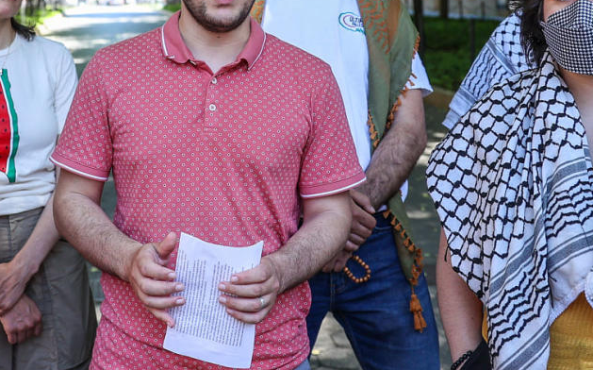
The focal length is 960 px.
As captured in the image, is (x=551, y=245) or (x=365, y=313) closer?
(x=551, y=245)

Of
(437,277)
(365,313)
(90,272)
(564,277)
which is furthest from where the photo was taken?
(90,272)

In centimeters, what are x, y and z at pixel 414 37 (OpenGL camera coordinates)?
(39, 49, -321)

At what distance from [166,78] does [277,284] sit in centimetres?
59

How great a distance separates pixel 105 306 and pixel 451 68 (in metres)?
16.3

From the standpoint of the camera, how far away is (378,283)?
3.16m

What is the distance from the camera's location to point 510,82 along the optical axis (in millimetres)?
2415

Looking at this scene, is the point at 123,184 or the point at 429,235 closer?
the point at 123,184

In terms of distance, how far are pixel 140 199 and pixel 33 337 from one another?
115 cm

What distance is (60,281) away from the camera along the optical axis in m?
3.31

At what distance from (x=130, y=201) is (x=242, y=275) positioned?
39cm

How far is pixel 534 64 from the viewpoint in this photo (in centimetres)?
262

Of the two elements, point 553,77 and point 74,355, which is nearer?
point 553,77

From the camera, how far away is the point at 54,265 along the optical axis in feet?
10.8

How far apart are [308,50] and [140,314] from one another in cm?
119

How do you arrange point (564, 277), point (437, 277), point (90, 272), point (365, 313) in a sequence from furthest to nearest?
point (90, 272) → point (365, 313) → point (437, 277) → point (564, 277)

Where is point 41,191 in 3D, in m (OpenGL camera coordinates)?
(-0.88, -0.02, -3.25)

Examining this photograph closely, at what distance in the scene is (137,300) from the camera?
93.5 inches

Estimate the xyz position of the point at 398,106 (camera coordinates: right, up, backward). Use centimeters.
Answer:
(34, 26, -321)

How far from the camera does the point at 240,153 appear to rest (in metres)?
2.36

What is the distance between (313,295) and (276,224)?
76 cm

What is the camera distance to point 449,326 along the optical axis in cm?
254

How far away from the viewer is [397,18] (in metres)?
3.22
